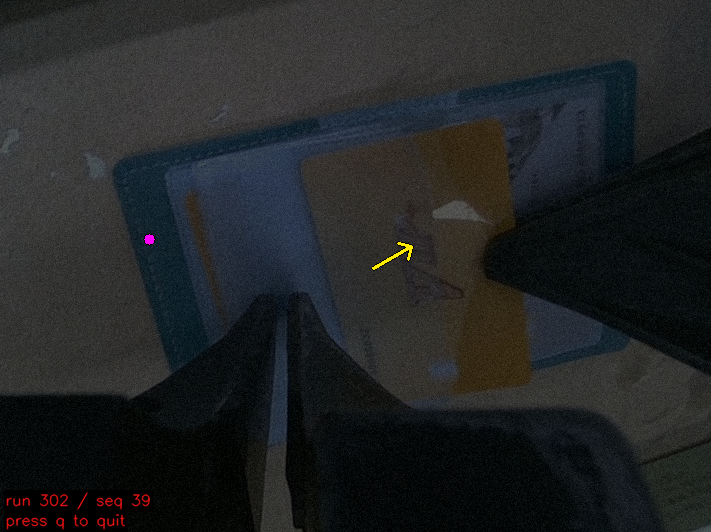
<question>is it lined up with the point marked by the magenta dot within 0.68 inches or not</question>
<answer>nope</answer>
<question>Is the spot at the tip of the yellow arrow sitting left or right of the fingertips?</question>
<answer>right</answer>
